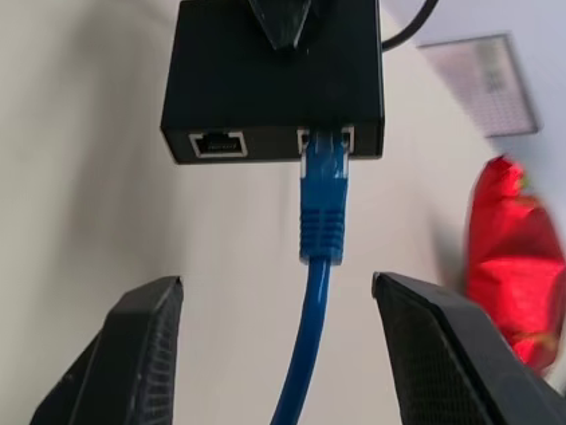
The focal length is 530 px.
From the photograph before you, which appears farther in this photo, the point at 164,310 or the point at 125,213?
the point at 125,213

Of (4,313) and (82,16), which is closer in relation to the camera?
(4,313)

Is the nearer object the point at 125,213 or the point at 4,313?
the point at 4,313

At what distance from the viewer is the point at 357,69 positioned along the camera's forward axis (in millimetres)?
149

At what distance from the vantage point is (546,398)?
0.06m

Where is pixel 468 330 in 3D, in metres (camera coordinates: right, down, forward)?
(0.025, 0.016, 0.074)

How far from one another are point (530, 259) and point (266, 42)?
285 mm

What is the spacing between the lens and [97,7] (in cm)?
25.8

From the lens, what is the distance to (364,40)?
0.15 m

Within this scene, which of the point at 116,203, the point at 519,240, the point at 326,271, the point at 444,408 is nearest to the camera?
the point at 444,408

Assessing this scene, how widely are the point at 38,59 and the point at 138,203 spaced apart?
0.07 m

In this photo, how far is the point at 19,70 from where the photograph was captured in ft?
0.66

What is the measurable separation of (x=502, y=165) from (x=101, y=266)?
321 mm

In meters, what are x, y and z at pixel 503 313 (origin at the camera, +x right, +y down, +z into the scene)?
(0.145, 0.067, 0.362)

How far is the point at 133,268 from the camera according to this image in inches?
7.95

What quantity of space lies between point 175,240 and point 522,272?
248 mm

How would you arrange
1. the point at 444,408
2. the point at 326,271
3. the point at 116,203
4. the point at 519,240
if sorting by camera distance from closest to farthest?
1. the point at 444,408
2. the point at 326,271
3. the point at 116,203
4. the point at 519,240

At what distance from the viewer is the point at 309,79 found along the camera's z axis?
0.15 meters

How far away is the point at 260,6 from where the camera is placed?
15.0 centimetres

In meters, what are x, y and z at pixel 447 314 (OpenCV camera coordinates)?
(0.023, 0.015, 0.077)

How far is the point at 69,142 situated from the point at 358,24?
0.12 metres

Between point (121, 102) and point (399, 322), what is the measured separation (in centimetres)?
18.9

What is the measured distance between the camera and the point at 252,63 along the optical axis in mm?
150
